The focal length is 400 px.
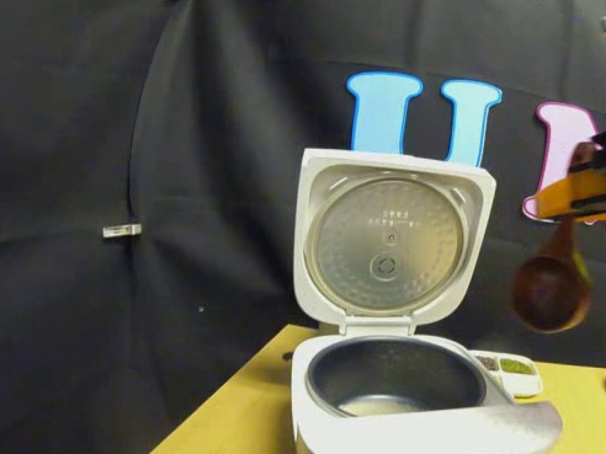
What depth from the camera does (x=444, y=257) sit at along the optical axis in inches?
18.73

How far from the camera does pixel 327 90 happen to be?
816 mm

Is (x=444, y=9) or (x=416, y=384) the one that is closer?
(x=416, y=384)

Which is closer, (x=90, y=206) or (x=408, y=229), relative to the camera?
(x=408, y=229)

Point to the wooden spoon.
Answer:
(551, 290)

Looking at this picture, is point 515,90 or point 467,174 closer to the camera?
point 467,174

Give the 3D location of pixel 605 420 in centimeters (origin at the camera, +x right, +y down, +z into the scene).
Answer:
(49.7, 35.8, 43.6)

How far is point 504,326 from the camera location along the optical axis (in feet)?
2.47

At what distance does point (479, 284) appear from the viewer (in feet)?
2.52

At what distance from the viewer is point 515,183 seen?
2.388 ft

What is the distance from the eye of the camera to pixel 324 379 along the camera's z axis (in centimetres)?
43.2

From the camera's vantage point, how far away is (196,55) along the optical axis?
2.859ft

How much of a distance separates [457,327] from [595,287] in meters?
0.34

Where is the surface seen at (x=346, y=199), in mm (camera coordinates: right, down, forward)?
(49, -36, 453)

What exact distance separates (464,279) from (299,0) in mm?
803

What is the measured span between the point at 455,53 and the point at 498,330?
0.70 meters

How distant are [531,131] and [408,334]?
21.99 inches

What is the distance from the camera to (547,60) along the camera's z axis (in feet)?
2.19
